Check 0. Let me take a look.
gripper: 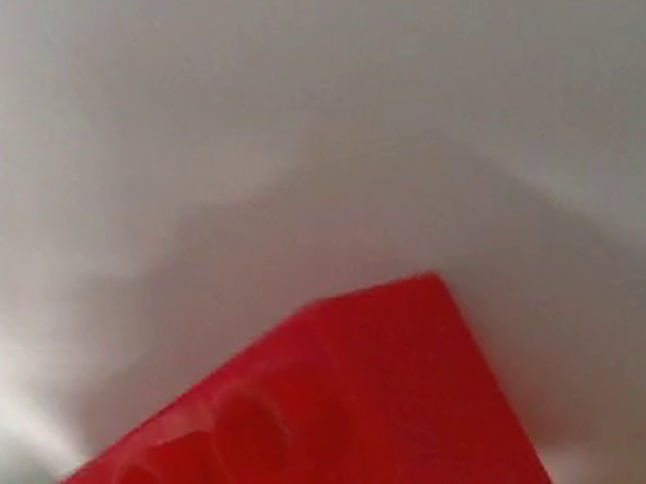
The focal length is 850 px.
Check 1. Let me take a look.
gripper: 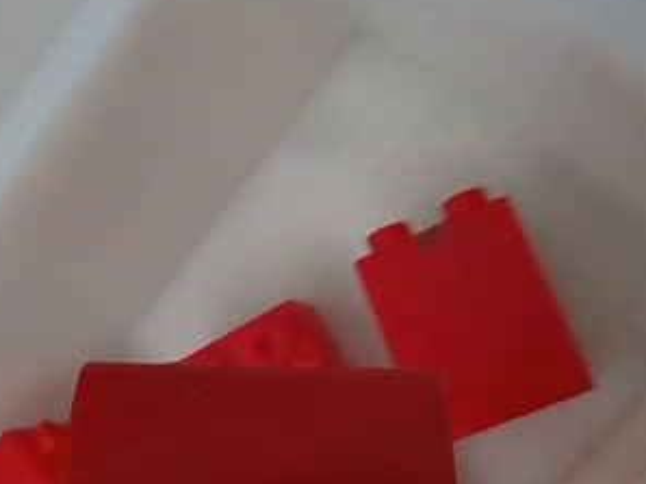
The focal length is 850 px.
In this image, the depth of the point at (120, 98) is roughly 148 millimetres.
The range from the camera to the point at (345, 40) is 194 millimetres.
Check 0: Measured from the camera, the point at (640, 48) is 65 millimetres away.
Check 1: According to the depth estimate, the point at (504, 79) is 159 millimetres from the camera.
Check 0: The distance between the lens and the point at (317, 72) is 75 millimetres.
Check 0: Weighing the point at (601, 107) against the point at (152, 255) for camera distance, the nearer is the point at (601, 107).
